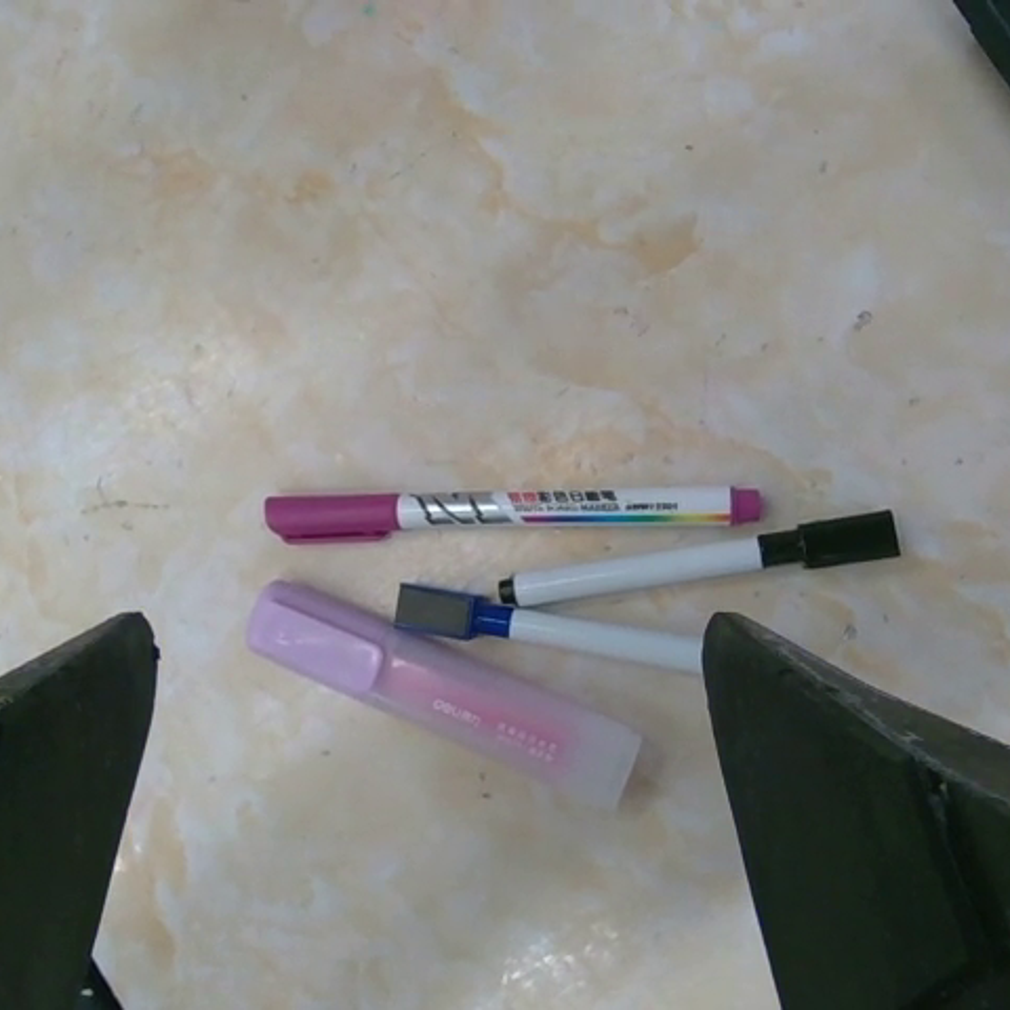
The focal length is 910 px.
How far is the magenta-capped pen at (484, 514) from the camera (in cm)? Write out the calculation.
Real size: about 14.1 cm
Edges: (266, 519), (760, 508)
Size in pixels = sqrt((760 - 266)^2 + (519 - 508)^2) = 494 px
Distance = focal length * real size / size in pixels = 910 * 14.1 / 494 = 26.0 cm
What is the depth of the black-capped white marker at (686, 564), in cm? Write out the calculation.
Real size: about 10.4 cm
Edges: (498, 592), (896, 533)
Size in pixels = sqrt((896 - 498)^2 + (592 - 533)^2) = 402 px
Distance = focal length * real size / size in pixels = 910 * 10.4 / 402 = 23.5 cm
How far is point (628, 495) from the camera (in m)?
0.25
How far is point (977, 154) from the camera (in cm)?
24.0
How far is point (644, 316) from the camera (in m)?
0.26
